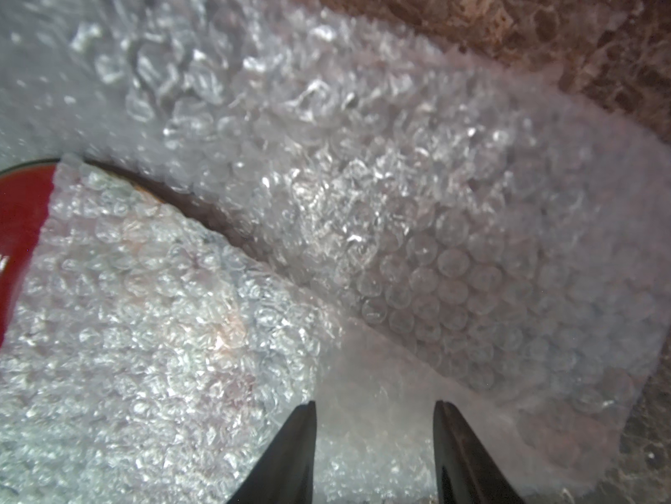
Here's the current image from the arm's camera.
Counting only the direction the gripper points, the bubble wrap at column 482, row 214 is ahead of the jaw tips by 47 millimeters.
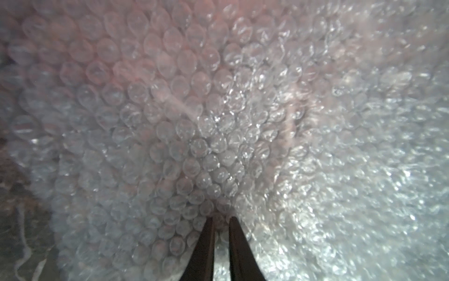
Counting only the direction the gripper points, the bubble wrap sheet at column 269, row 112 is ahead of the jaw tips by 27 millimeters.
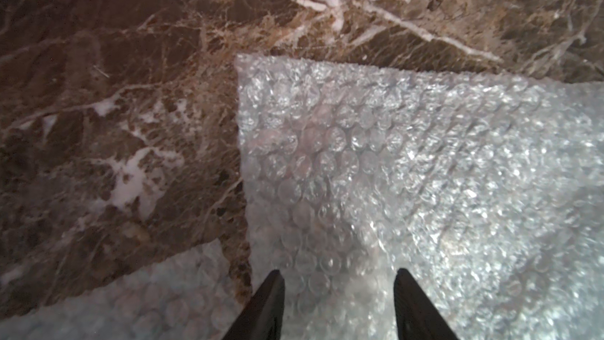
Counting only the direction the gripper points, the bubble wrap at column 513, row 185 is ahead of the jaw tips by 44 millimeters.
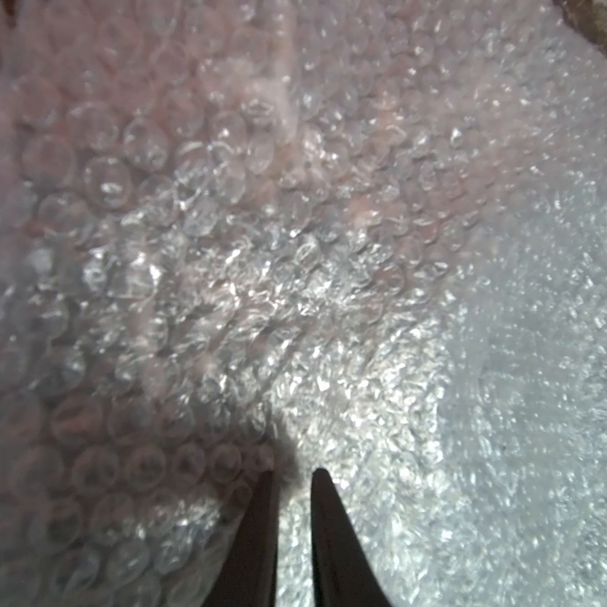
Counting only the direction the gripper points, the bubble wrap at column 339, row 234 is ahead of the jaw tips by 41 millimeters.
